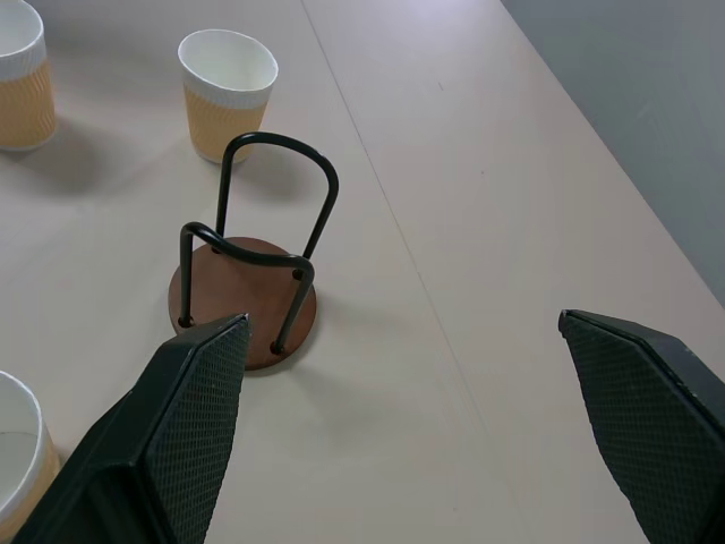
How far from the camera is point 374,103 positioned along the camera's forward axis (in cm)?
51.0

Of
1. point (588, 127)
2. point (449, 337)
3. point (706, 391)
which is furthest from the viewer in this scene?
point (588, 127)

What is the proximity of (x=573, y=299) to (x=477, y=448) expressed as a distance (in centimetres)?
20.5

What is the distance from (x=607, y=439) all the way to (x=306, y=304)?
274 millimetres

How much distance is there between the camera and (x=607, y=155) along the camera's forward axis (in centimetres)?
63.9

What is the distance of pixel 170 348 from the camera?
7.7cm

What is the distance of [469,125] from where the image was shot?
55.4 cm

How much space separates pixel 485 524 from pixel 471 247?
244mm

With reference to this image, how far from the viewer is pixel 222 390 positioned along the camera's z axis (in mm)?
85

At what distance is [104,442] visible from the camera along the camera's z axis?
0.060 m

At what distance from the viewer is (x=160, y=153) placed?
37.7cm

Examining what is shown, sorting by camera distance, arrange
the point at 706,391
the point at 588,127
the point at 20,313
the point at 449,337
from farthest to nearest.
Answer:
the point at 588,127
the point at 449,337
the point at 20,313
the point at 706,391

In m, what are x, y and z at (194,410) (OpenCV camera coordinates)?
(-0.026, 0.022, 0.071)

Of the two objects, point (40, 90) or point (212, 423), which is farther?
point (40, 90)

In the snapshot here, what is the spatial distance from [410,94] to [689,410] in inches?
21.09

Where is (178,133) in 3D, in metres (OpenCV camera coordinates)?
(-0.158, -0.124, 0.394)

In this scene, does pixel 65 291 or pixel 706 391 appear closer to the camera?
pixel 706 391

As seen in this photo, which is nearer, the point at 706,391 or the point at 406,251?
the point at 706,391

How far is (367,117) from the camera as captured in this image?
0.494 metres

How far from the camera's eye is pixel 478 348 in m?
0.388

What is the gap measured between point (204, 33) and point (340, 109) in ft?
0.560

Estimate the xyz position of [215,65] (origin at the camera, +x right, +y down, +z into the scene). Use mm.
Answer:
(-117, -173, 369)

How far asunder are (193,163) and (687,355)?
383 millimetres
